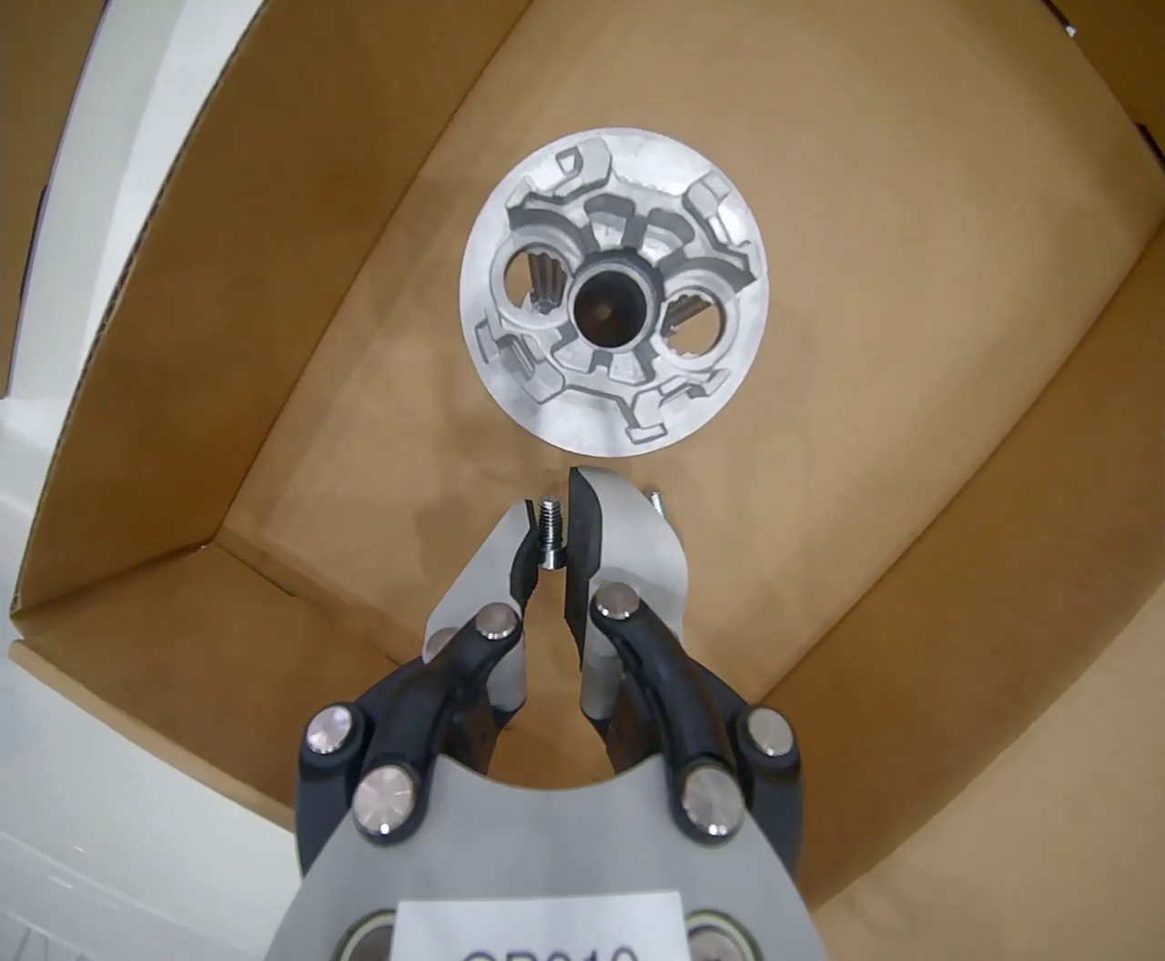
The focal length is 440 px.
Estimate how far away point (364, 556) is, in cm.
15.7
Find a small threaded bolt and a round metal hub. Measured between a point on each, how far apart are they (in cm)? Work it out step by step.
Small threaded bolt: pixel (551, 531), depth ≈ 12.2 cm
Round metal hub: pixel (613, 290), depth ≈ 7.9 cm
Difference across the image ≈ 5.1 cm
Depth difference = 12.2 - 7.9 = 4.3 cm
Total distance = √(difference across the image² + depth difference²) = √(5.1² + 4.3²) = 6.7 cm
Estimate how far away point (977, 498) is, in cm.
14.5
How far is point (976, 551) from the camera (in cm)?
13.5
